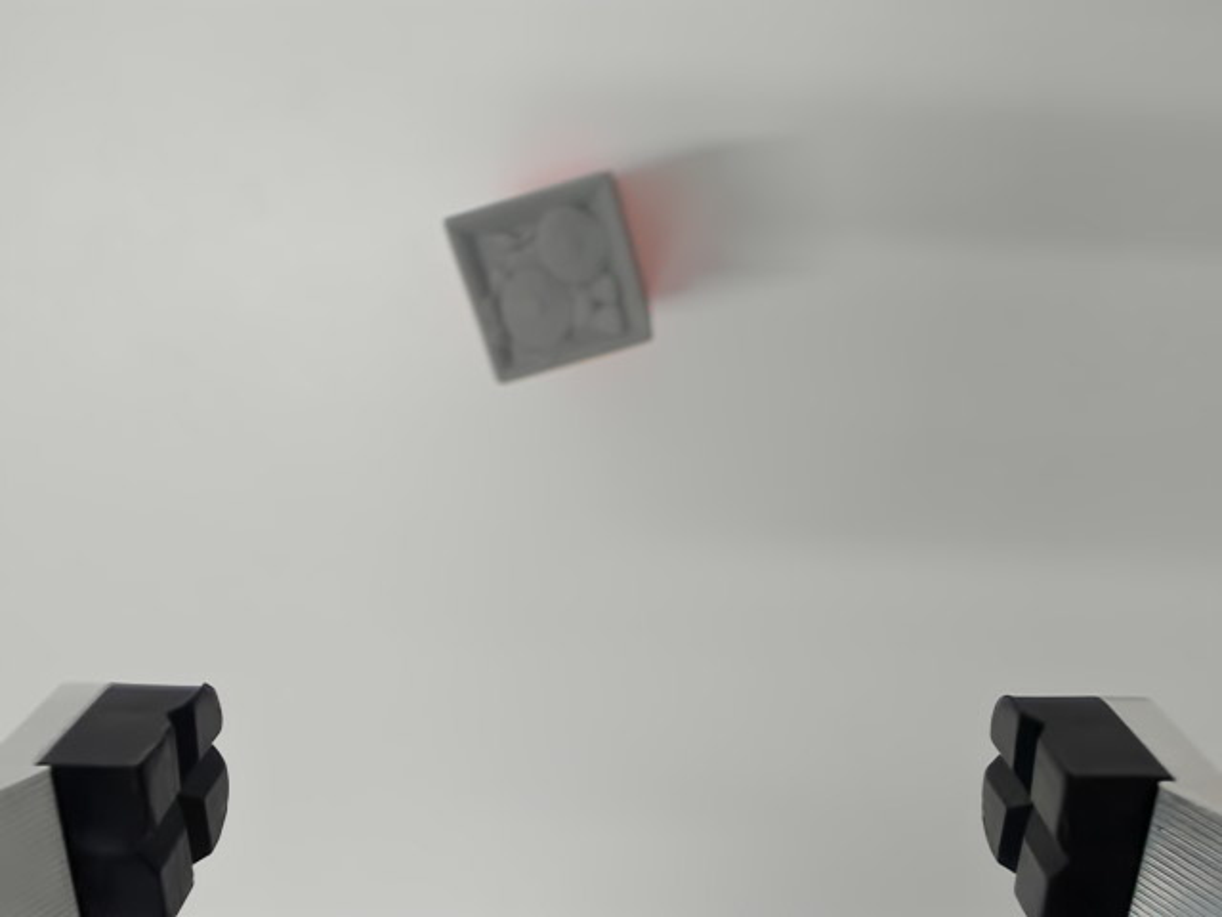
The real-world width of the grey cube is close to five centimetres.
The camera is separated from the grey cube by thirty-one centimetres.
From the look of it, the white table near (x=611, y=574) is forty-five centimetres from the camera.
